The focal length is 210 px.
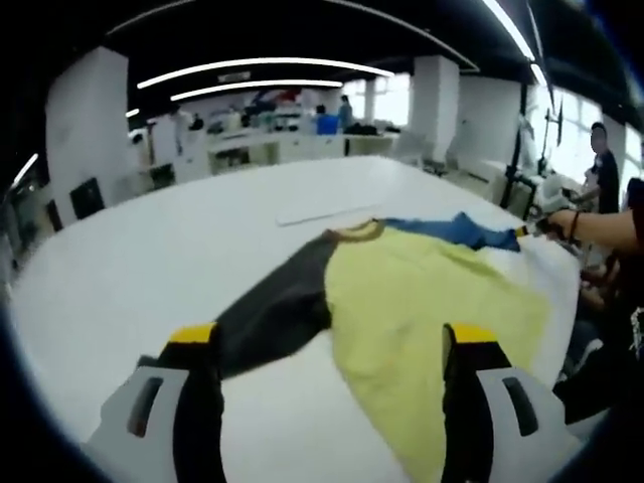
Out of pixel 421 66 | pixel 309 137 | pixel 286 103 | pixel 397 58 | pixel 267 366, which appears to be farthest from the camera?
pixel 286 103

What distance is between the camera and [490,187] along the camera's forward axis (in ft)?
5.692

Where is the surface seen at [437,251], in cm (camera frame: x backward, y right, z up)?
(-37.6, 20.6, -2.6)

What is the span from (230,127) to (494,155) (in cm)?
612.3

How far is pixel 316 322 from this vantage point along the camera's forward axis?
0.254 meters

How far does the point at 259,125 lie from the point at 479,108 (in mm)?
5319

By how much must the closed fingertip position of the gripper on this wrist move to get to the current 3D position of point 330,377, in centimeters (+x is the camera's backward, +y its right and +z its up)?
(-6.8, 0.3, -9.9)

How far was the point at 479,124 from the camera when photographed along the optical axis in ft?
10.821

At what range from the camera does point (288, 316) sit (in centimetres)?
25.0

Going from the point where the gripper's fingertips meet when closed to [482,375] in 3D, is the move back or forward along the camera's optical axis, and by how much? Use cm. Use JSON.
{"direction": "back", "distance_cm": 7.2}

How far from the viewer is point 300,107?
5.267 metres

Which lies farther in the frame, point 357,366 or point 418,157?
point 418,157

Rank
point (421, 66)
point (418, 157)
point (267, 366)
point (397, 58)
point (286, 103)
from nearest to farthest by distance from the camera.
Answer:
point (267, 366)
point (418, 157)
point (421, 66)
point (397, 58)
point (286, 103)

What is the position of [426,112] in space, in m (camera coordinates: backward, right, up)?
(-3.577, 1.991, 2.606)

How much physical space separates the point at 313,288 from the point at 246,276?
119 mm

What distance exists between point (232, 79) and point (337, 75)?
3.107m

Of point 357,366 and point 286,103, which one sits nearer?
point 357,366

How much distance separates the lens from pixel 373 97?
16.526 feet

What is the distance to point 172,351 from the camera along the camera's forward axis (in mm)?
64

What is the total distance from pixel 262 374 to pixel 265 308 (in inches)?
3.62

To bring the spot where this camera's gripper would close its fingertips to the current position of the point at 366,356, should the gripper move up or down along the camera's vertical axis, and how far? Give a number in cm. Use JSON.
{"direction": "down", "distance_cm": 8.3}

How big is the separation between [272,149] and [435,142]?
10.329ft

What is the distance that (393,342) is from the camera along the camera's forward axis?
8.84 inches

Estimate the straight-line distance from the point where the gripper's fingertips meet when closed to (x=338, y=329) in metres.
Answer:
0.136

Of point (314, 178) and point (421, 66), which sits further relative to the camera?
point (421, 66)

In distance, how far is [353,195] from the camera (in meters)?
0.621

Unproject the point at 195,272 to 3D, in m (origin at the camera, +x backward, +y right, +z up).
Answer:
(-0.326, -0.242, -0.062)
